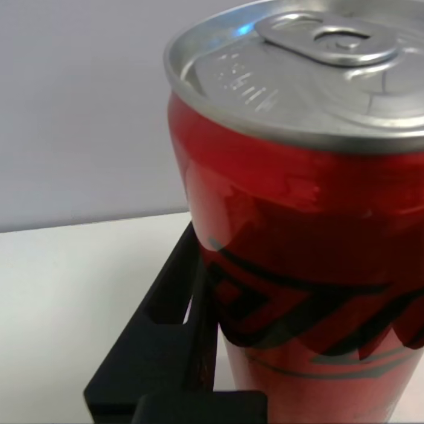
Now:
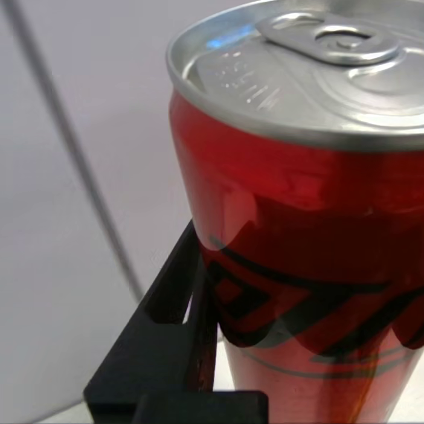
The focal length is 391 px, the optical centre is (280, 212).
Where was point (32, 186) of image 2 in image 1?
out of view
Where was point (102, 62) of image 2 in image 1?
out of view
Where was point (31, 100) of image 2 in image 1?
out of view
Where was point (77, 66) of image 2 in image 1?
out of view
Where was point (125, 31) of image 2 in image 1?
out of view
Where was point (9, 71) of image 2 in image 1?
out of view
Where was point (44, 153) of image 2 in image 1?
out of view
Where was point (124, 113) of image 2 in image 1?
out of view
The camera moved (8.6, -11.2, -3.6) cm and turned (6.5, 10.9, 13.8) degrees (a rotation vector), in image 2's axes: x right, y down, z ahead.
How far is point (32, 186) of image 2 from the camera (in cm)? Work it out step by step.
In image 1: out of view, so can't triangulate
Depth by eye ≈ 20.7 cm
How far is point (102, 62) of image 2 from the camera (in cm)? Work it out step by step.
In image 1: out of view, so can't triangulate
Depth by eye ≈ 19.1 cm
